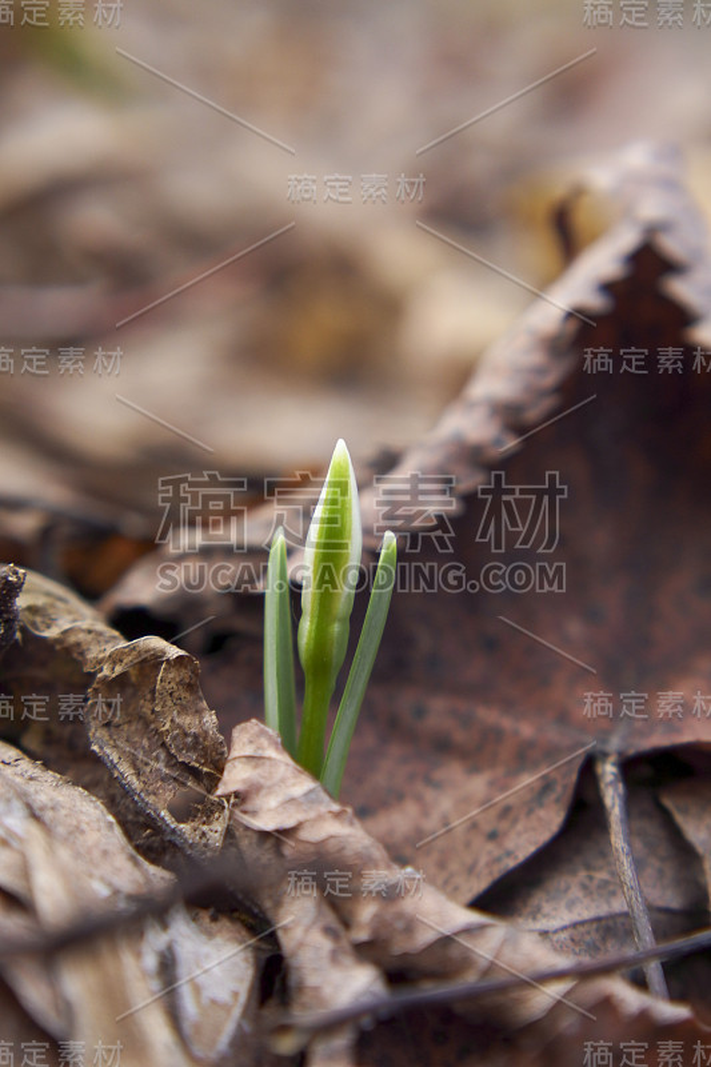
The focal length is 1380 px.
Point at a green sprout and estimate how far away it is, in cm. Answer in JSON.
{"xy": [323, 627], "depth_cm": 17.6}
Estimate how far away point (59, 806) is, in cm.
16.1
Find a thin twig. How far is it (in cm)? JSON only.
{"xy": [627, 863], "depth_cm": 17.1}
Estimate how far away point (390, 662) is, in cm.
20.7
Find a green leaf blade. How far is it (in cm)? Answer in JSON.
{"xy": [278, 647], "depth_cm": 17.6}
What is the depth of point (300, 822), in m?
0.162
